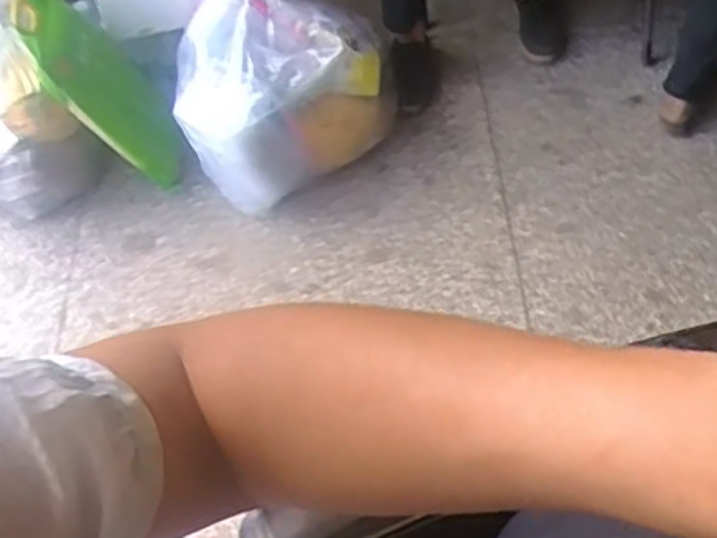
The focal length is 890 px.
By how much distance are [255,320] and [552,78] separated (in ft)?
6.442

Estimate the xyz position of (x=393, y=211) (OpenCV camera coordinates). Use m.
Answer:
(0.076, -0.124, 1.913)

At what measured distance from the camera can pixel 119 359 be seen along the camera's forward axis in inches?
12.24

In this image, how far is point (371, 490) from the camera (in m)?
0.274

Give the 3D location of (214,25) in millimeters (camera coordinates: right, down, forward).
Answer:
(-264, -447, 1689)

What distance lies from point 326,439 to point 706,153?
1.883 m

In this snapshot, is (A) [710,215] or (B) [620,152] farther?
(B) [620,152]

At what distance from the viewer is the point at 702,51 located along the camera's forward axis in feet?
6.363

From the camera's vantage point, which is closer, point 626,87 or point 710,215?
point 710,215

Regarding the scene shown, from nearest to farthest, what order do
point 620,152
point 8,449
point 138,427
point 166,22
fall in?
point 8,449 < point 138,427 < point 166,22 < point 620,152

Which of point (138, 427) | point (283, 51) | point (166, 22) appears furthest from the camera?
point (166, 22)

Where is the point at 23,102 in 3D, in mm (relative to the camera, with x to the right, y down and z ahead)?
(-611, -303, 1702)

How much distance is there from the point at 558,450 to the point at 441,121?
1.744 m

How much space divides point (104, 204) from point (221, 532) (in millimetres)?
776

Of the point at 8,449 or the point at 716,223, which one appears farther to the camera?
the point at 716,223

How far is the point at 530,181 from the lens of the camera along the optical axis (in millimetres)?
1929

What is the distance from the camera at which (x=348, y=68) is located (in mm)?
1809

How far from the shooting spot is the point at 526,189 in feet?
6.165

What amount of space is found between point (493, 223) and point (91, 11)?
95.4cm

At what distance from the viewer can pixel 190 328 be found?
32.0cm

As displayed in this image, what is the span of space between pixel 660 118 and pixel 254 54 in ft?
3.214

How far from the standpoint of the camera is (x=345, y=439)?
0.880 feet

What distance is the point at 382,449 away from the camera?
0.862 feet
